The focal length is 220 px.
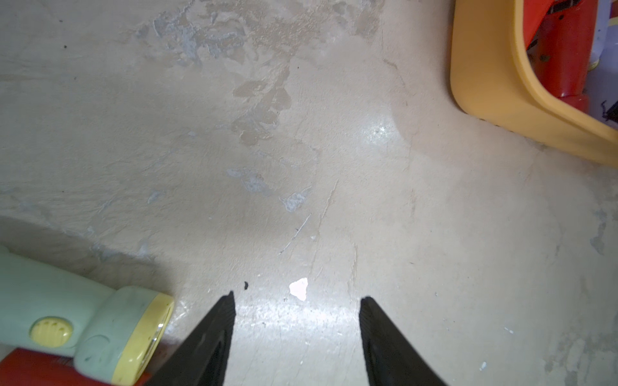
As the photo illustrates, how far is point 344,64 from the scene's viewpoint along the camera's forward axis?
20.4 centimetres

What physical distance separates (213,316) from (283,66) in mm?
181

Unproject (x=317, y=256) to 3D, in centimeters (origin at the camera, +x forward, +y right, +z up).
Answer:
(18.9, 1.5, -5.6)

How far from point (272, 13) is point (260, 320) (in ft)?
0.800

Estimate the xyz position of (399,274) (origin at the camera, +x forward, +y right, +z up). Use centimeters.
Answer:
(20.8, 9.6, -7.9)

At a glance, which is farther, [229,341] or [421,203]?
[421,203]

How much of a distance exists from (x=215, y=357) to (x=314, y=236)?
0.125 meters

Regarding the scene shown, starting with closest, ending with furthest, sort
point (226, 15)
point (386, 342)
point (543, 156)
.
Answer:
point (386, 342), point (226, 15), point (543, 156)

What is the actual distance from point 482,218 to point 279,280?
0.754 ft

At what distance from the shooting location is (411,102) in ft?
0.728

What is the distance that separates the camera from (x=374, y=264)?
0.202 metres

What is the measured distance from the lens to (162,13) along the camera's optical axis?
167 millimetres

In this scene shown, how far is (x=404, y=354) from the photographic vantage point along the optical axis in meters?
0.064

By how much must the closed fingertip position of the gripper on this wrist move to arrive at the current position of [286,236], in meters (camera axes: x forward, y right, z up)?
(0.088, -0.011, 0.011)

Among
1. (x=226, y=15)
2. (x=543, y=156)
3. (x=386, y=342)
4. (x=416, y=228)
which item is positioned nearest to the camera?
(x=386, y=342)

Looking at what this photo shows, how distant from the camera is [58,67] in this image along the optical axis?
0.149 meters

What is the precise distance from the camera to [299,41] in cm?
19.4

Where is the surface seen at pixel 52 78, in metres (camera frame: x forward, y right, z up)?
(0.148, -0.170, 0.070)

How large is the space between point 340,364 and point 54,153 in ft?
0.872

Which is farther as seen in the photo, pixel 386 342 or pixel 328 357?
pixel 328 357

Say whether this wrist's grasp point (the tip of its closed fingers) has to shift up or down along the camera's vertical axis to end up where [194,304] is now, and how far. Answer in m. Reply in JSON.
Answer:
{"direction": "down", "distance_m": 0.032}

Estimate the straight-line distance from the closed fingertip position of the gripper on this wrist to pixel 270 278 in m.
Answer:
0.088

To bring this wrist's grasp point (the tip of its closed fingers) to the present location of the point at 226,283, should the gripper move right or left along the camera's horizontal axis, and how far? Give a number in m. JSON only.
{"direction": "left", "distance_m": 0.058}

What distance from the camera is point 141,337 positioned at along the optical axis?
0.118m

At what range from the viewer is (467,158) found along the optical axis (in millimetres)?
237

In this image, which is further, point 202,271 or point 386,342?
point 202,271

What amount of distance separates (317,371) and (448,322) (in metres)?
0.143
